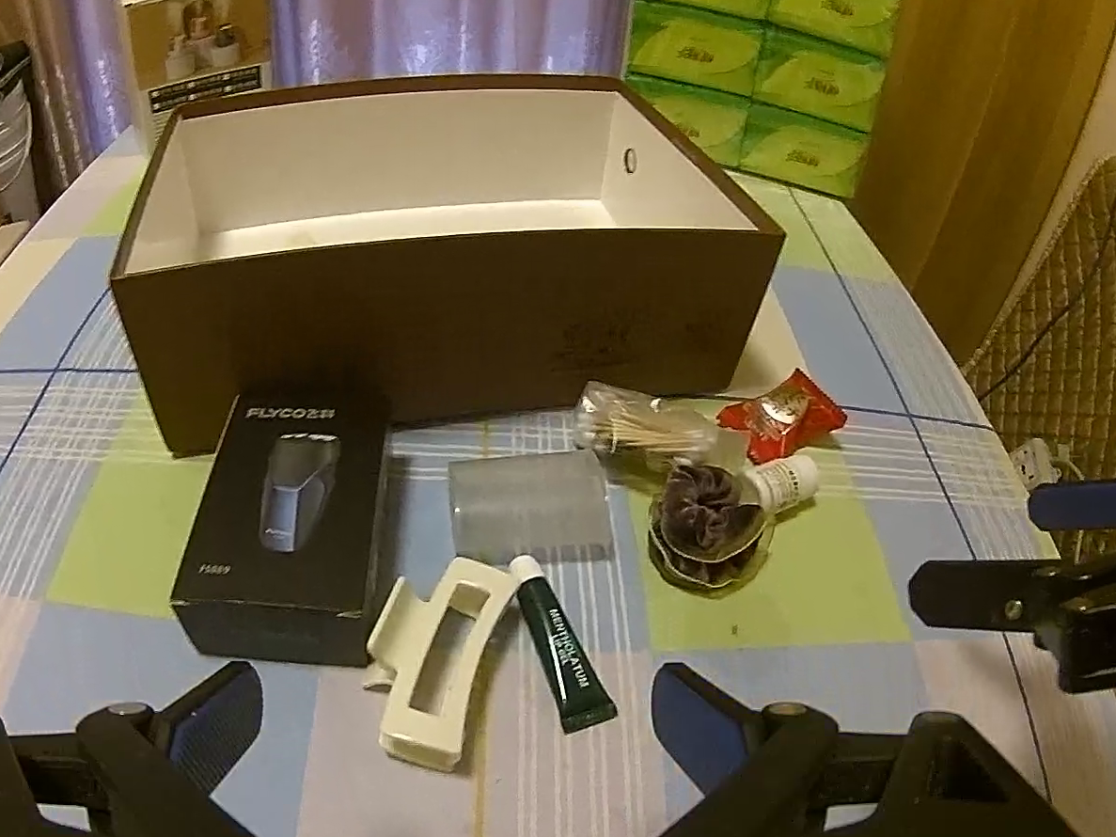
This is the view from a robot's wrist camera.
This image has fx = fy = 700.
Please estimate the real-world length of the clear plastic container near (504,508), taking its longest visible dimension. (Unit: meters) 0.076
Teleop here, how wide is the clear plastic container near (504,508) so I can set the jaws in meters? 0.049
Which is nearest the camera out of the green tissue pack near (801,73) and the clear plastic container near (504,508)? clear plastic container
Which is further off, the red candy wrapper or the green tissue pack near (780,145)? green tissue pack
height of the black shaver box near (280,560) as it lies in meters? 0.045
